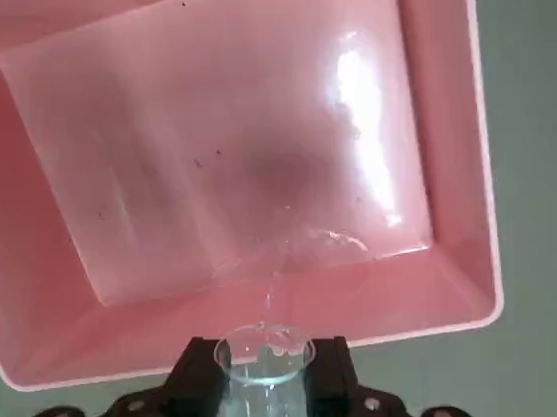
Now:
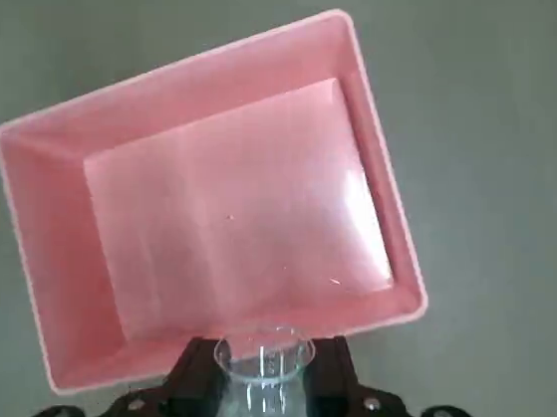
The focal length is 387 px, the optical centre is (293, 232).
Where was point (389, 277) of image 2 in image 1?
[426, 233]
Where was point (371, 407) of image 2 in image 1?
on the gripper
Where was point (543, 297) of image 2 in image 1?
out of view
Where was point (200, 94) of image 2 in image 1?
out of view
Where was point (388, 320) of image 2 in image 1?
[446, 327]
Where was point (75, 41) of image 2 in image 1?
out of view
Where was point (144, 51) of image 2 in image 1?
out of view
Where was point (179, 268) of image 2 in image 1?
[157, 215]
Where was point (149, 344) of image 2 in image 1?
[128, 305]
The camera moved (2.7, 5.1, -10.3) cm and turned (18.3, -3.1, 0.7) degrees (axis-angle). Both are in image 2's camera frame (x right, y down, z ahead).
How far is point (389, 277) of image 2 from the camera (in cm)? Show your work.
Match in image 1: (426, 233)
Lens distortion: small
Corrected for the turn = (426, 233) rotated by (-18.3, 3.1, -0.7) degrees = (459, 361)
Parallax in y = 361 - 277 = 84 px
Pixels from centre = 361 - 232 = 129 px
Depth = (focal length * move down - pixels from centre * move ahead) / parallax = (387 * 5.1 - 129 * (-10.3)) / 84 = (1973.7 - (-1328.7)) / 84 = 3302.4 / 84 = 39.3 cm
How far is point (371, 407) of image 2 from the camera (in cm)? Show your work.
Match in image 1: it moves with the camera, so can't triangulate
Depth: about 10.2 cm
